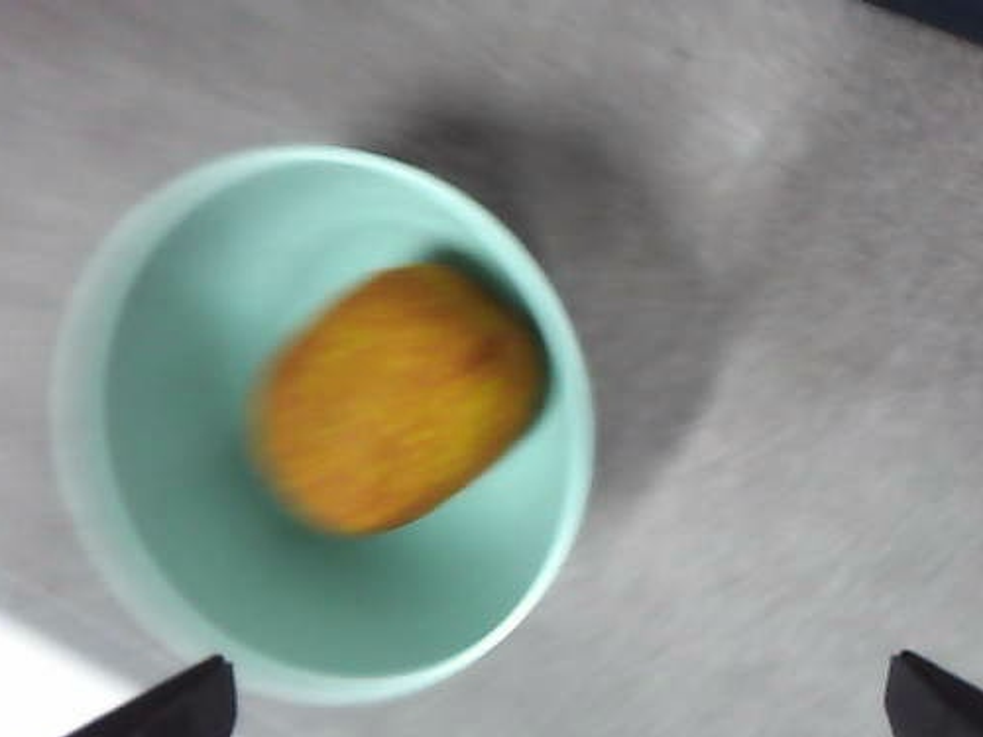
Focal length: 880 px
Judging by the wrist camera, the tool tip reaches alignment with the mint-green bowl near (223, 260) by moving up.
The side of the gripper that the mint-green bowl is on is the left.
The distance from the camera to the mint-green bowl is 21.2 centimeters.
